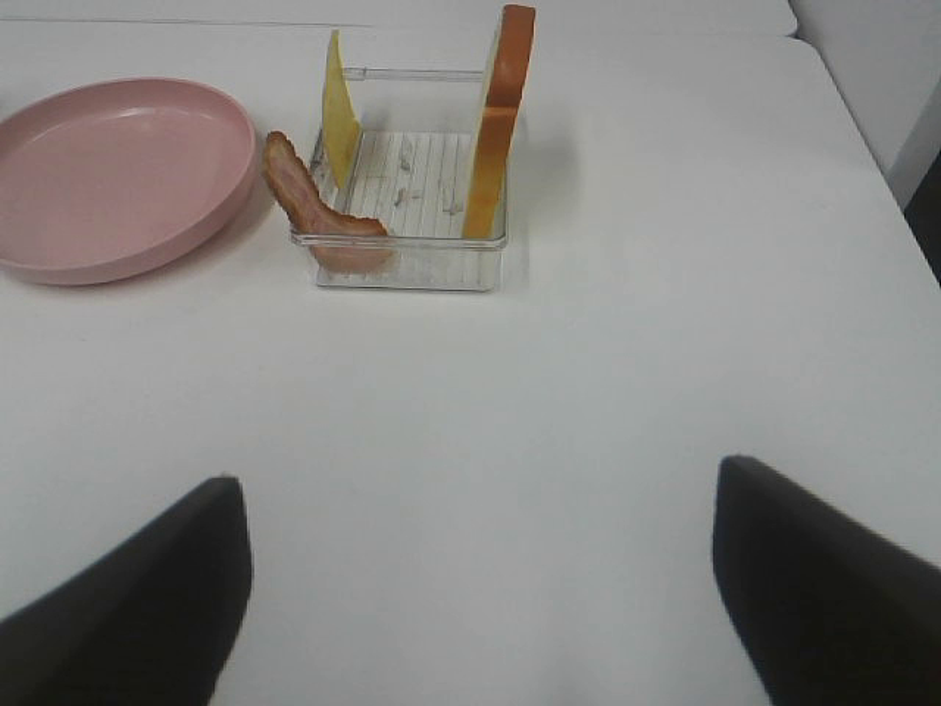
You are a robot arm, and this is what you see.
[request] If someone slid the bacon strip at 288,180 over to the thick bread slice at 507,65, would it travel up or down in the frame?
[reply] up
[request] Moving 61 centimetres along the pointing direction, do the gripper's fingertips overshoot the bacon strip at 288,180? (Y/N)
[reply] Y
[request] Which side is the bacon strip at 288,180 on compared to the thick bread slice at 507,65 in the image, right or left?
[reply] left
